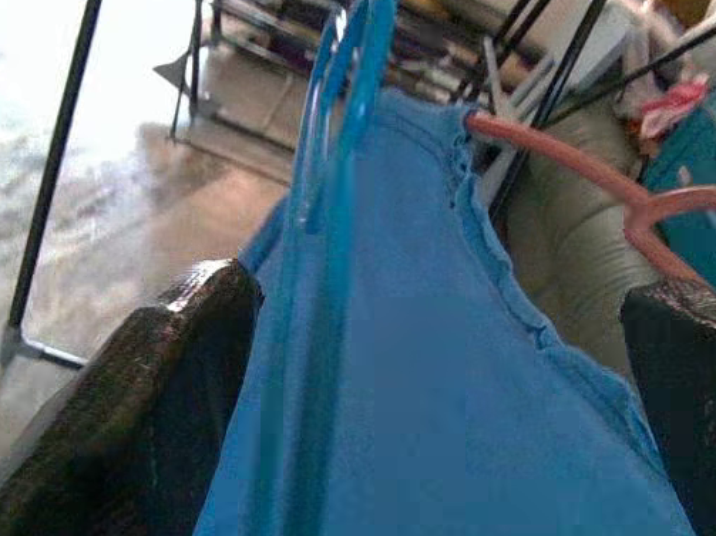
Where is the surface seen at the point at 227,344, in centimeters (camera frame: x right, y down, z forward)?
(-1.9, 1.1, 8.6)

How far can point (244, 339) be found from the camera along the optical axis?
0.095 metres

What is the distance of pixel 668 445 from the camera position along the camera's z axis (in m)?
0.085

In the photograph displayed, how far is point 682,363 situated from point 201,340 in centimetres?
6.8

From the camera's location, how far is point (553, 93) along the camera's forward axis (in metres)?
0.802

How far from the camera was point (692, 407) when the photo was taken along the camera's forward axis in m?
0.079

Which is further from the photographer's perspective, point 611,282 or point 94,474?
point 611,282

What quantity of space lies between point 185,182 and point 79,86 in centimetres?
48.0

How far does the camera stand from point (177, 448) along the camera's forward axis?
0.230 ft

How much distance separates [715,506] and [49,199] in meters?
0.838

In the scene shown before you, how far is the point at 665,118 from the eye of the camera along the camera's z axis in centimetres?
124.4

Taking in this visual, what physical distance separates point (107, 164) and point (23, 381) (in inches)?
19.68

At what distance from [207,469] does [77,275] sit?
97.4 cm

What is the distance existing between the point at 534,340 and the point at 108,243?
926 millimetres

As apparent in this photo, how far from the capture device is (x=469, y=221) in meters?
0.265

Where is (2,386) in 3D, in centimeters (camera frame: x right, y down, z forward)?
(-49.6, 16.5, 81.6)

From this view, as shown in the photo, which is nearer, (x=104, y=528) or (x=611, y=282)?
(x=104, y=528)

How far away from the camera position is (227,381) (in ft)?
0.285

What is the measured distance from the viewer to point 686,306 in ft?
0.273

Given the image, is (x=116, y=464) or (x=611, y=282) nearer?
(x=116, y=464)

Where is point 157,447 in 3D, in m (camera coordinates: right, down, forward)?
(-0.023, 0.020, 0.065)
